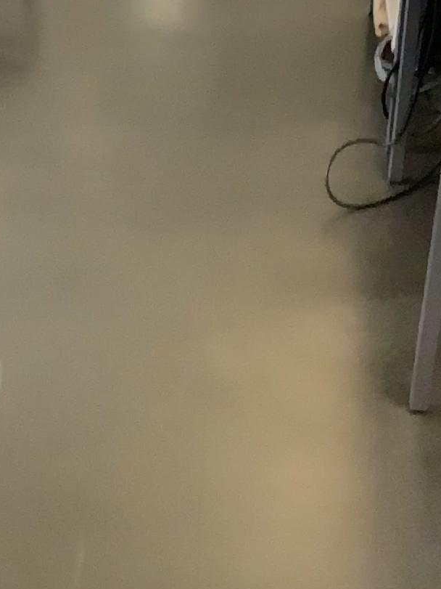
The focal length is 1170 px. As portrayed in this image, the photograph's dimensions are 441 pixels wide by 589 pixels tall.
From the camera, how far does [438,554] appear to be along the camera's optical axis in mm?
1801

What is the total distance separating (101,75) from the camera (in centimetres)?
314

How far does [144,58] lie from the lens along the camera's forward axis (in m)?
3.21

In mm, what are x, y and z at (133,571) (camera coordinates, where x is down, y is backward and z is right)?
(426, -1776, -133)

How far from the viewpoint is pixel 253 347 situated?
2.21m

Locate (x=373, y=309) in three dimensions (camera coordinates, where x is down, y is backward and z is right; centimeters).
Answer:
(3, -230, 29)

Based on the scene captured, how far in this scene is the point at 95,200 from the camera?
2.64 metres

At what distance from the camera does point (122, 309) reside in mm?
2315

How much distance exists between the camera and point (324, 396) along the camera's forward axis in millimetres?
2098

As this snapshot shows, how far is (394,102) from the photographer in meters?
2.65

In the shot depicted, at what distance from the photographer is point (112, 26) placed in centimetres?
339
